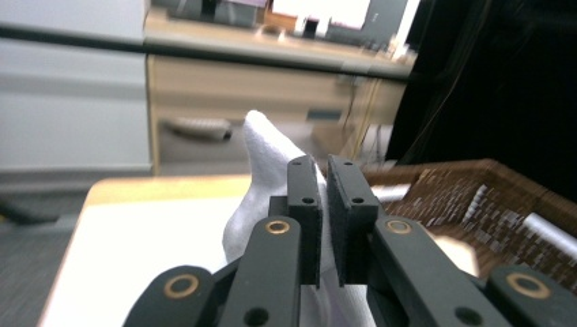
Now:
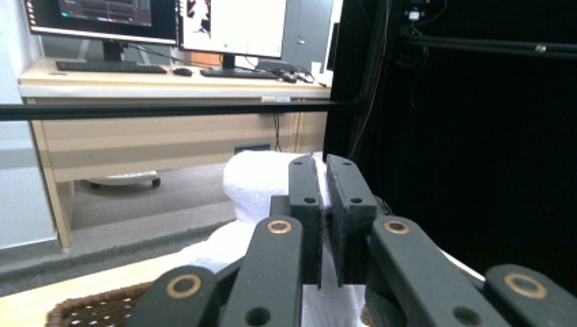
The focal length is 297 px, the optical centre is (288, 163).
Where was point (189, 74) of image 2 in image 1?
[278, 32]
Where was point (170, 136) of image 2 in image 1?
[254, 91]
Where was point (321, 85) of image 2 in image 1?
[402, 58]
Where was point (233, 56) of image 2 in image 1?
[316, 23]
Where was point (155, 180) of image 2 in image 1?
[226, 135]
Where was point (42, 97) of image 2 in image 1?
[158, 43]
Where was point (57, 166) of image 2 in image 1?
[161, 103]
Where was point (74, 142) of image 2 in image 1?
[175, 84]
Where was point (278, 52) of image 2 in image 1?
[360, 23]
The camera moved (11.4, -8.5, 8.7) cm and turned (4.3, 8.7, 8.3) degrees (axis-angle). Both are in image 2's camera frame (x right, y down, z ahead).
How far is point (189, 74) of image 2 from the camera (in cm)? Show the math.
Match in image 1: (278, 32)
Lens distortion: small
With the camera's turn undone = (278, 32) rotated by (-4.3, -8.7, -8.3) degrees = (216, 61)
Disparity in x = 216 − 189 = 27 px
Pixels from centre = 216 − 288 = -72 px
Depth = (focal length × move right − pixels from centre × move ahead) ÷ disparity = (297 × 11.4 − (-72) × 8.7) ÷ 27 = (3385.8 − (-626.4)) ÷ 27 = 4012.2 ÷ 27 = 148.6 cm
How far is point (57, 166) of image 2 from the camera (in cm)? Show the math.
Match in image 1: (161, 103)
Lens distortion: small
With the camera's turn undone = (161, 103) rotated by (-4.3, -8.7, -8.3) degrees = (99, 145)
Disparity in x = 99 − 57 = 42 px
Pixels from centre = 99 − 288 = -189 px
Depth = (focal length × move right − pixels from centre × move ahead) ÷ disparity = (297 × 11.4 − (-189) × 8.7) ÷ 42 = (3385.8 − (-1644.3)) ÷ 42 = 5030.1 ÷ 42 = 119.8 cm
